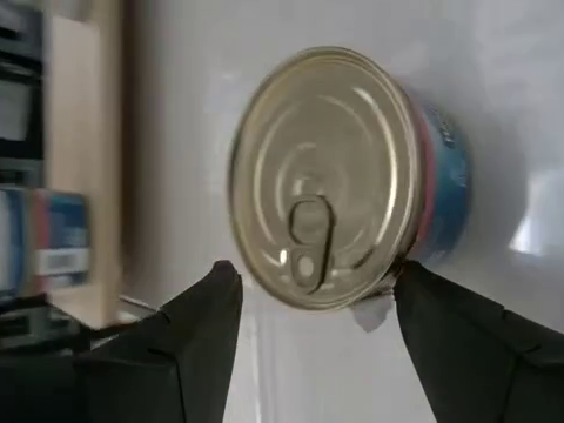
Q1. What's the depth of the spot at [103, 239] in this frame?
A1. Approximately 303mm.

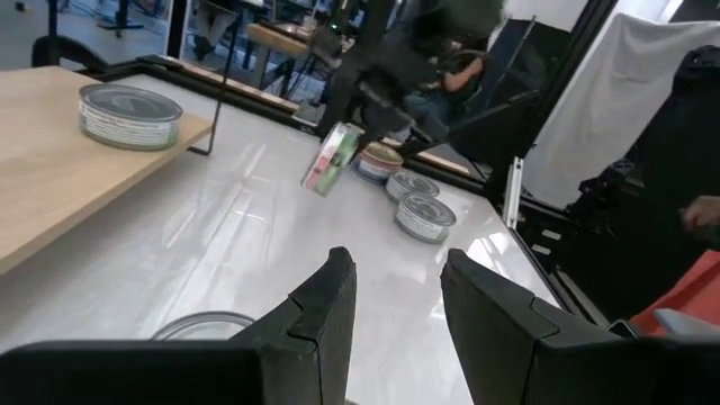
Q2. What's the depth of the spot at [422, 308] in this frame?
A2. Approximately 401mm.

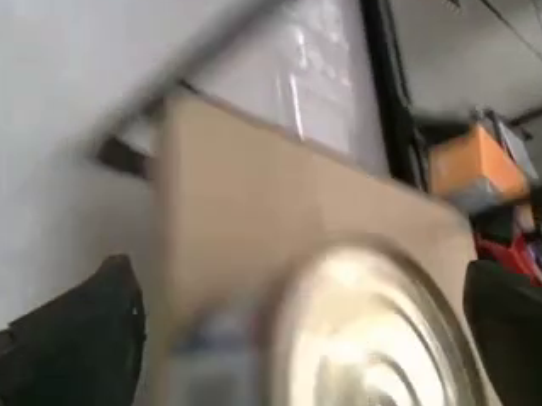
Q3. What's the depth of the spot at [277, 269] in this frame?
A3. Approximately 177mm.

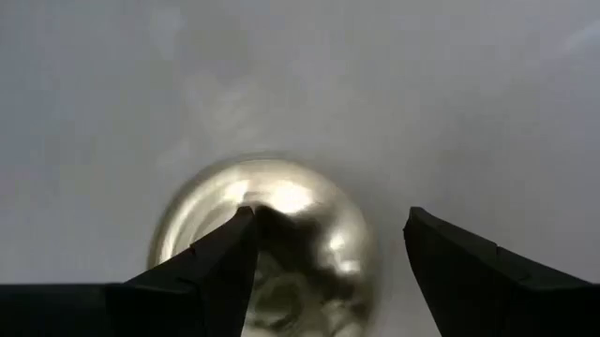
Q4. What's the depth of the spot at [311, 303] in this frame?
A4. Approximately 158mm.

